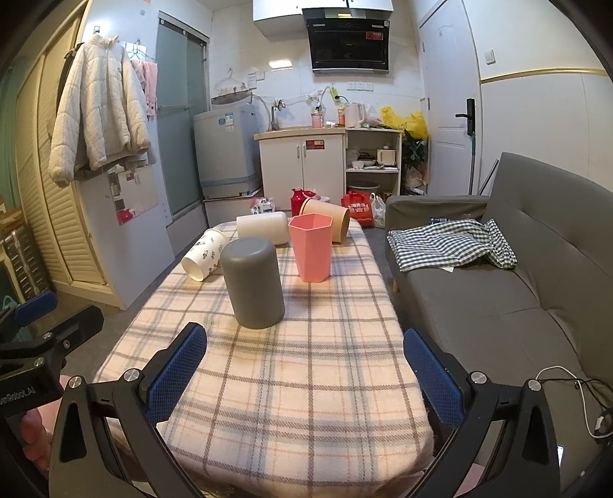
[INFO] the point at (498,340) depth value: 42.8 cm
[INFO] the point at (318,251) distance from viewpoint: 34.5 cm
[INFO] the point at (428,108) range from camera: 164.2 cm
